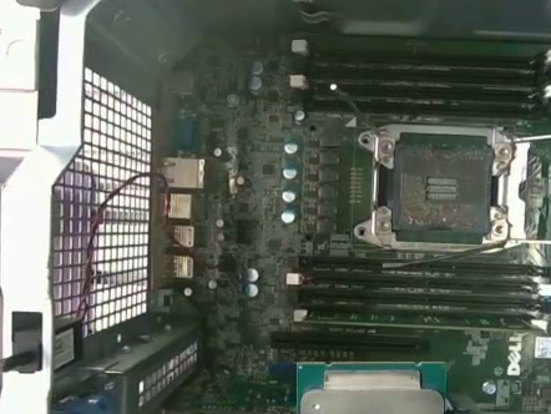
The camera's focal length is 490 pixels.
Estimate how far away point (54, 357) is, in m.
0.158
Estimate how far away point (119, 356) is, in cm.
21.9
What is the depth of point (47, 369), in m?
0.156
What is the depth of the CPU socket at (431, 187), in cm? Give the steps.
Actual size ≈ 8.0 cm
Endpoints: (372, 185), (505, 191)
Size in pixels = √((505 − 372)² + (191 − 185)²) = 133 px
Depth = focal length × actual size / size in pixels = 490 × 8.0 / 133 = 29.5 cm
